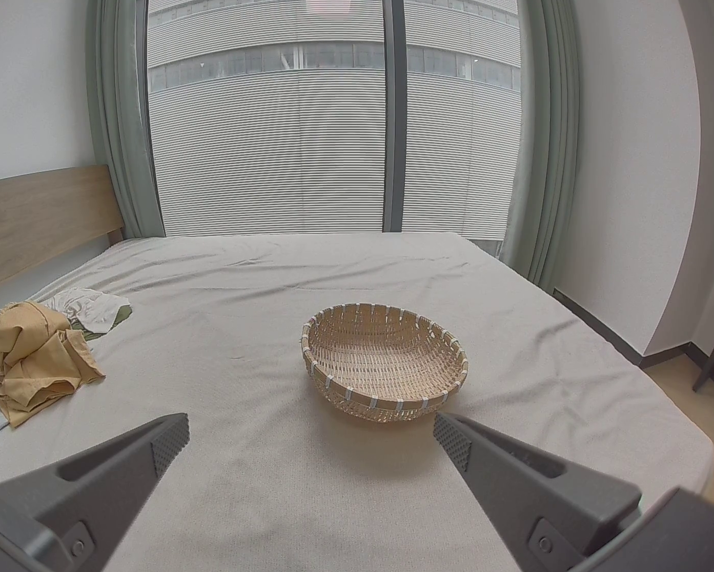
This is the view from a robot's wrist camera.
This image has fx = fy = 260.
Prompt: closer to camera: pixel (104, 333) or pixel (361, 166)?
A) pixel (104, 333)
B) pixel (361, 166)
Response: A)

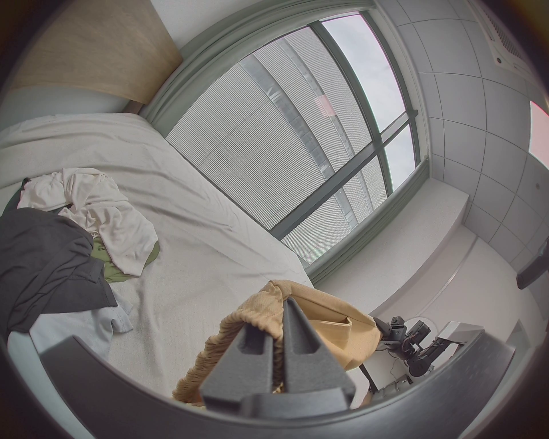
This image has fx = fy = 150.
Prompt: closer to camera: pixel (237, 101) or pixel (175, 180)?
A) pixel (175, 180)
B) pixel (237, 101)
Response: A)

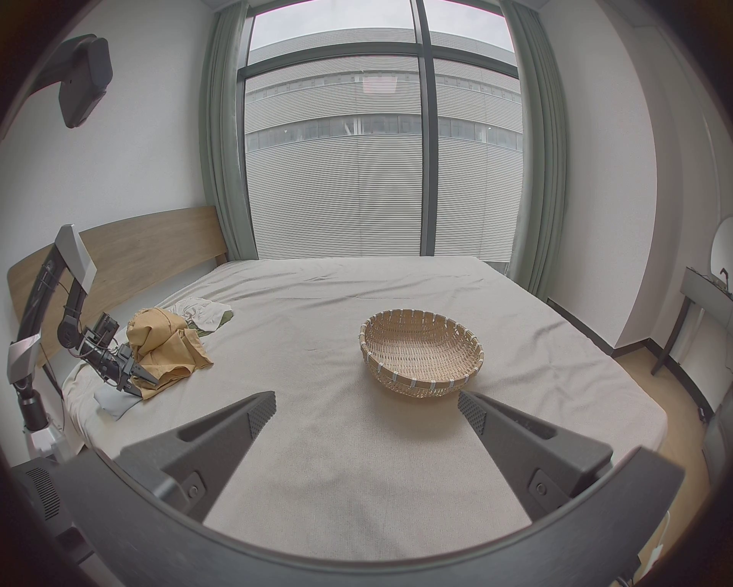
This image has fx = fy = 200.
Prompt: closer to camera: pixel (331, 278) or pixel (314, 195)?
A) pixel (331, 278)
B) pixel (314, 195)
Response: A)

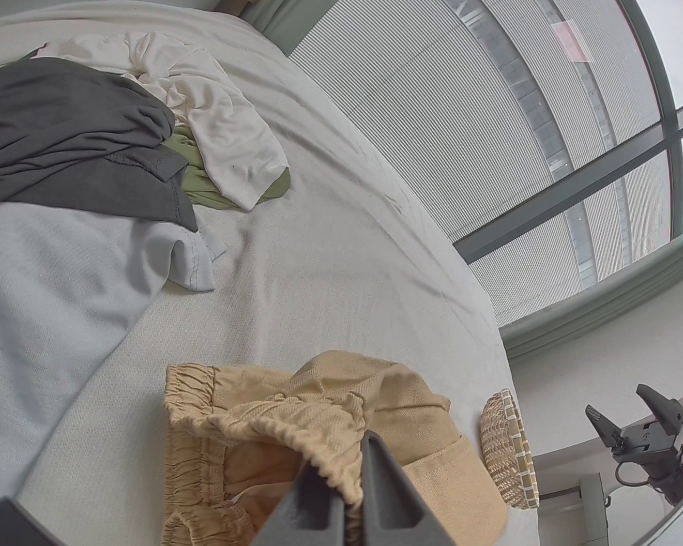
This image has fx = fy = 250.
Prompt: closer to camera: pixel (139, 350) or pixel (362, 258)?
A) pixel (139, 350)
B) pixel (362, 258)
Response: A)

